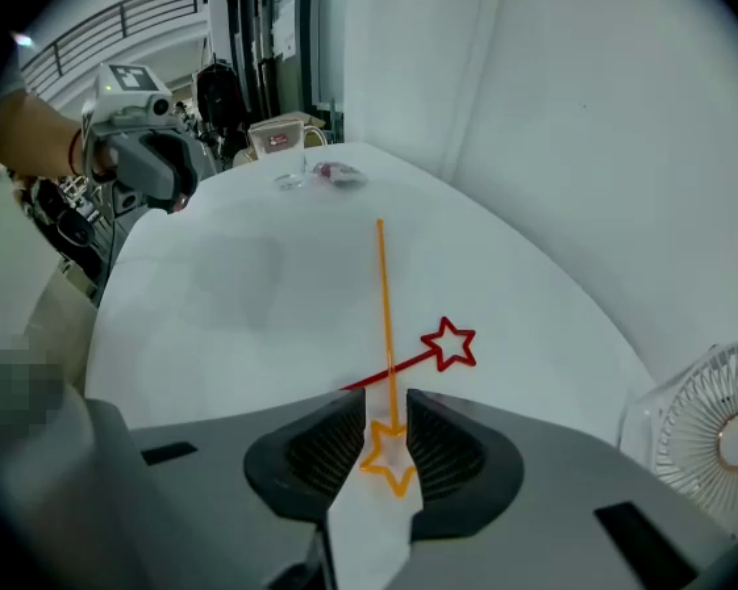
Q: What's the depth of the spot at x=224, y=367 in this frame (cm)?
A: 13.1 centimetres.
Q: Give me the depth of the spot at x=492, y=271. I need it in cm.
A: 19.4 centimetres.
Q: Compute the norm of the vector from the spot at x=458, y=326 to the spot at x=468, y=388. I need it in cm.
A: 5.1 centimetres.
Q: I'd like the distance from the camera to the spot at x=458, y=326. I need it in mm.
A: 155 millimetres.
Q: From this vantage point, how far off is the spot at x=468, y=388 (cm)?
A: 12.6 centimetres.
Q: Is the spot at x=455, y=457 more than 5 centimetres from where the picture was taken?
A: Yes.
